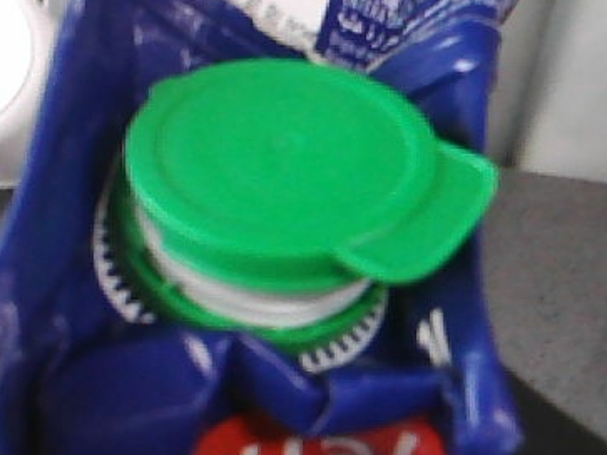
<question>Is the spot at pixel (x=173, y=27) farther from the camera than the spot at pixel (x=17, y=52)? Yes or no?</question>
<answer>No</answer>
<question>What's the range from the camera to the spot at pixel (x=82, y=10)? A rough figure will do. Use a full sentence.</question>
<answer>The spot at pixel (x=82, y=10) sits 0.07 metres from the camera.</answer>
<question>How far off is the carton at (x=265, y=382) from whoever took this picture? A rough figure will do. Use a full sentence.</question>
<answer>Measured from the camera, the carton at (x=265, y=382) is 0.07 metres away.</answer>
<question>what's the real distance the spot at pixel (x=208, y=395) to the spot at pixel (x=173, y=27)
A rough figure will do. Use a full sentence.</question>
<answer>Measured in 3D, the distance from the spot at pixel (x=208, y=395) to the spot at pixel (x=173, y=27) is 0.04 metres.</answer>
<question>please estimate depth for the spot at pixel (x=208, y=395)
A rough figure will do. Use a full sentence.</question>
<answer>The distance from the camera to the spot at pixel (x=208, y=395) is 0.07 metres.</answer>
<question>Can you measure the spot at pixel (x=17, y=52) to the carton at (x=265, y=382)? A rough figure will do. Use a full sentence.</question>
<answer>Measured point to point, the spot at pixel (x=17, y=52) and the carton at (x=265, y=382) are 0.31 metres apart.</answer>
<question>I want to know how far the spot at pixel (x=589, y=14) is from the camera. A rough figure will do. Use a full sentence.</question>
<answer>From where the picture was taken, the spot at pixel (x=589, y=14) is about 0.56 metres away.</answer>
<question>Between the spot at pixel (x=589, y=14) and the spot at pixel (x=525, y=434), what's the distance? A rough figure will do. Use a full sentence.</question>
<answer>distance from the spot at pixel (x=589, y=14) to the spot at pixel (x=525, y=434) is roughly 0.54 metres</answer>
